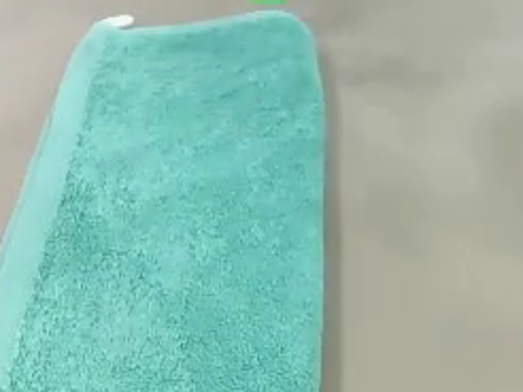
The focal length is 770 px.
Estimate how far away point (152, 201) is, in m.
0.42
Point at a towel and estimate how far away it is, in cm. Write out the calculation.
Location: (160, 237)
Edge pixels: (6, 237), (324, 262)
Apparent size = √((324 − 6)² + (262 − 237)²) = 319 px
True size ≈ 17.4 cm
Distance = focal length × true size / apparent size = 770 × 17.4 / 319 = 42.0 cm
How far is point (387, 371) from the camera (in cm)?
37.4
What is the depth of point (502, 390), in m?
0.37
